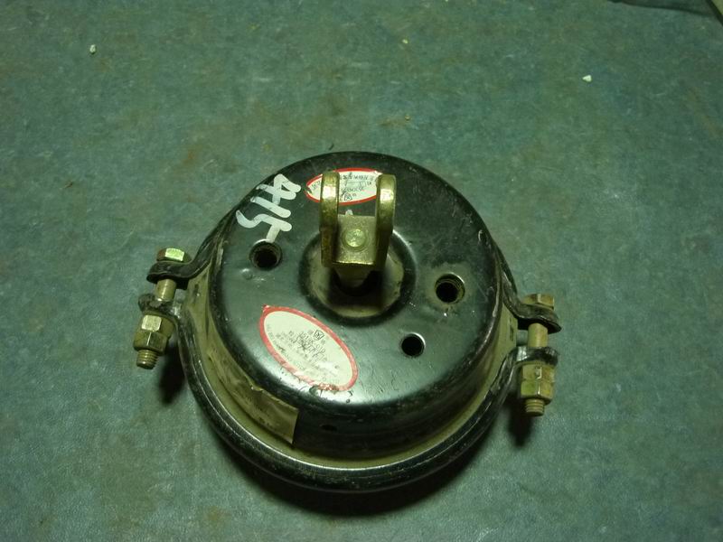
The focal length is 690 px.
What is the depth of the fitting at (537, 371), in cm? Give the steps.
Edges: (542, 293), (535, 416)
Physical size ≈ 6.6 cm
Size in pixels = √((542 - 535)² + (416 - 293)²) = 123 px
Distance = focal length · physical size / size in pixels = 690 · 6.6 / 123 = 37.0 cm
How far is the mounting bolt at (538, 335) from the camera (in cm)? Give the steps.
Edges: (542, 294), (535, 416)
Physical size ≈ 6.5 cm
Size in pixels = √((542 - 535)² + (416 - 294)²) = 122 px
Distance = focal length · physical size / size in pixels = 690 · 6.5 / 122 = 36.8 cm
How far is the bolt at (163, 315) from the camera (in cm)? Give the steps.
Edges: (170, 247), (144, 369)
Physical size ≈ 6.7 cm
Size in pixels = √((170 - 144)² + (369 - 247)²) = 125 px
Distance = focal length · physical size / size in pixels = 690 · 6.7 / 125 = 37.0 cm
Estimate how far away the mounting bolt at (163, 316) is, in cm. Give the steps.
Edges: (171, 248), (145, 369)
Physical size ≈ 6.6 cm
Size in pixels = √((171 - 145)² + (369 - 248)²) = 124 px
Distance = focal length · physical size / size in pixels = 690 · 6.6 / 124 = 36.7 cm
